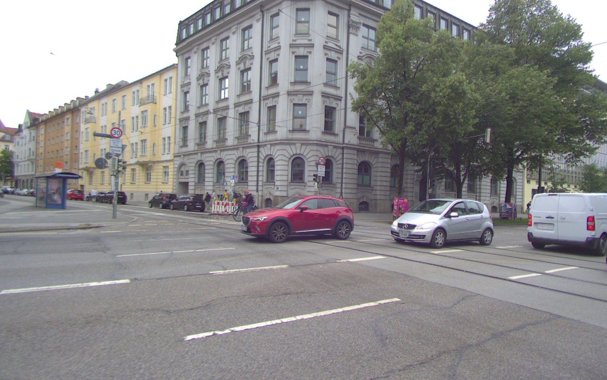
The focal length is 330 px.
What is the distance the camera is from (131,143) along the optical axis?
49.9 meters

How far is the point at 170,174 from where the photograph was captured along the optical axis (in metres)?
42.5

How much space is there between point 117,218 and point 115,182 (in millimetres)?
43253

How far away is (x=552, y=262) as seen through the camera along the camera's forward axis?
25.0ft

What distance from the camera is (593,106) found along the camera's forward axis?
2418 centimetres

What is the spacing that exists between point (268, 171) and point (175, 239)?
21.6 metres

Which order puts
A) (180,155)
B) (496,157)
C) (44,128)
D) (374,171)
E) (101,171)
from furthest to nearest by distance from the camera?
(44,128)
(101,171)
(180,155)
(374,171)
(496,157)

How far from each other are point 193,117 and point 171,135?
5.69 m

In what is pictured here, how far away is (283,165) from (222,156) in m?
8.73

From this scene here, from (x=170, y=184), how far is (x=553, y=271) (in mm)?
42343

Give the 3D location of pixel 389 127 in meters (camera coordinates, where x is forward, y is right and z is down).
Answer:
(22.34, 5.88, -4.14)

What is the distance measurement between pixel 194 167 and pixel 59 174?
610 inches

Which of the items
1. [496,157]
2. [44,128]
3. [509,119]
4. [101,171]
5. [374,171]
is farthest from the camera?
[44,128]

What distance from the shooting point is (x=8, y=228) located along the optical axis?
37.2 feet

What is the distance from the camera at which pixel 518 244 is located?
10.5 metres

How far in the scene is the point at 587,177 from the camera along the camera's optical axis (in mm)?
37595

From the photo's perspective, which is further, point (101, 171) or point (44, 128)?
point (44, 128)

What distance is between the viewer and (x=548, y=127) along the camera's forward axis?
79.9 ft

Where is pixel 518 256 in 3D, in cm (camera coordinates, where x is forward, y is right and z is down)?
(833, 557, 165)

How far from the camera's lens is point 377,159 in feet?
106

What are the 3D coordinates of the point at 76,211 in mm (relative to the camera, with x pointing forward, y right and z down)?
(19268, -13234, 1192)

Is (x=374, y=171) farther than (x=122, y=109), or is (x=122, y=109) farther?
(x=122, y=109)
